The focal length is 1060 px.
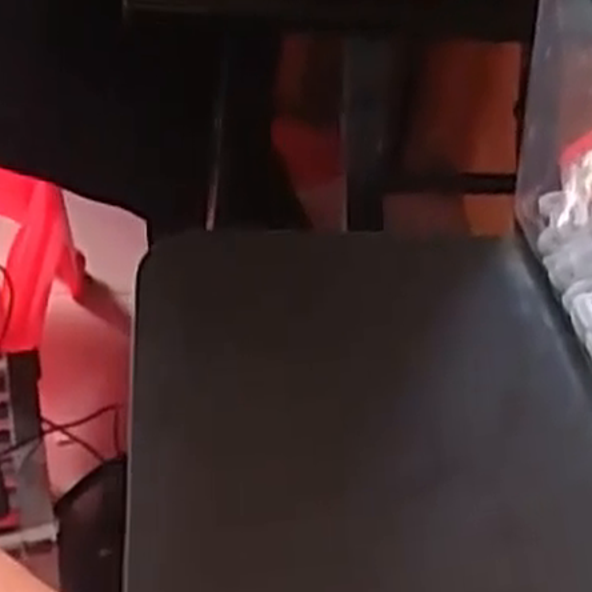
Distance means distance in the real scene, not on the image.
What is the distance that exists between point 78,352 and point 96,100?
0.546 metres

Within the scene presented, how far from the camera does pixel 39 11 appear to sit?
0.917 metres

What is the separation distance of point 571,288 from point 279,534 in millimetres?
156

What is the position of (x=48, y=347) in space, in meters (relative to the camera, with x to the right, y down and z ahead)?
(-0.324, 0.067, 1.431)

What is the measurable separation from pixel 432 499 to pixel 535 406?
60 mm

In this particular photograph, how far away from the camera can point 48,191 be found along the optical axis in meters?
1.357

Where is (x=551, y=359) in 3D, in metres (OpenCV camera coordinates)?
(0.102, 0.025, 0.420)

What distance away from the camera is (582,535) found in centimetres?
36.4

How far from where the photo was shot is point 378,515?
0.373 metres

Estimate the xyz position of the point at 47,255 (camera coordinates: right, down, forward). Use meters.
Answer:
(-0.326, -0.054, 1.427)

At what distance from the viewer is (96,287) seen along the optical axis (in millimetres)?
1511

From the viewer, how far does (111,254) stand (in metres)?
1.460

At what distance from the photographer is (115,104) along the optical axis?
37.80 inches

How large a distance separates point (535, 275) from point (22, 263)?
105.9 centimetres

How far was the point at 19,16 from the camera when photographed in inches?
35.63

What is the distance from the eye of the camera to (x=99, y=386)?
1426 mm

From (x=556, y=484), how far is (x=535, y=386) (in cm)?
4.5

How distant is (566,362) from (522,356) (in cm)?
1.9
